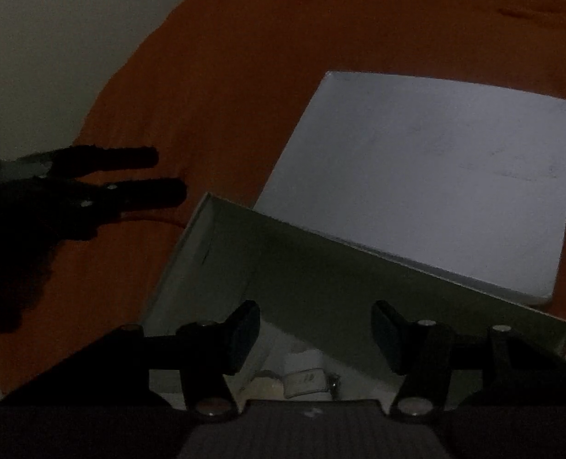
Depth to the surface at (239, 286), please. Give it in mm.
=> 450
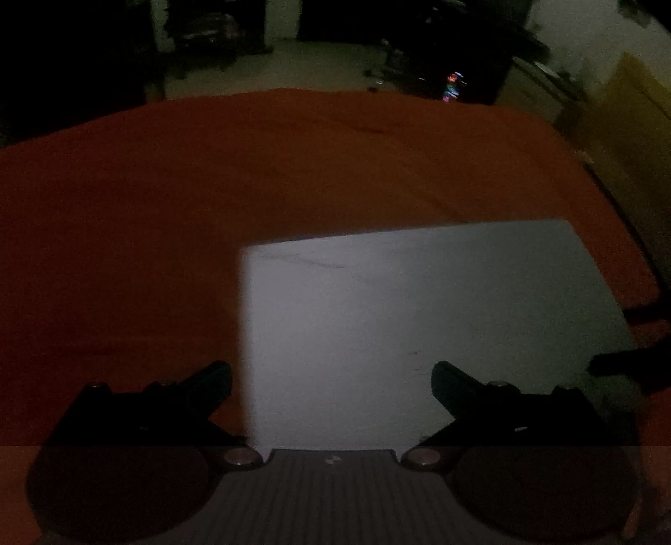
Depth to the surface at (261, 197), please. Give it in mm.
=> 450
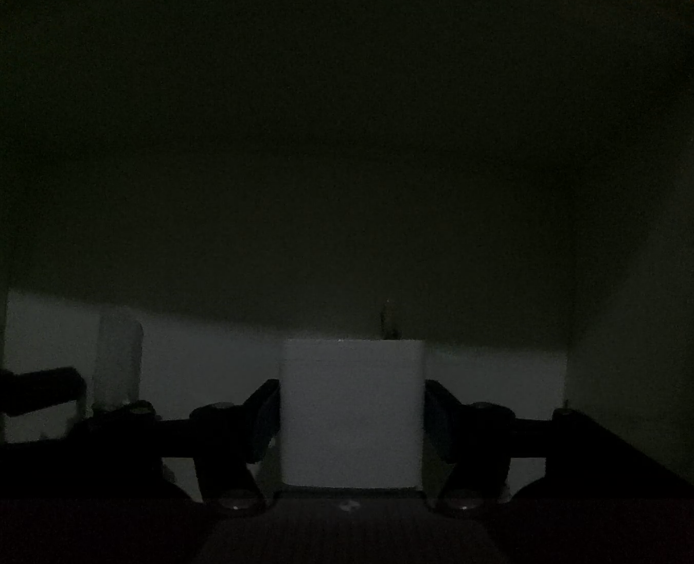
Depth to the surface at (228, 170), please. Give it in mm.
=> 170
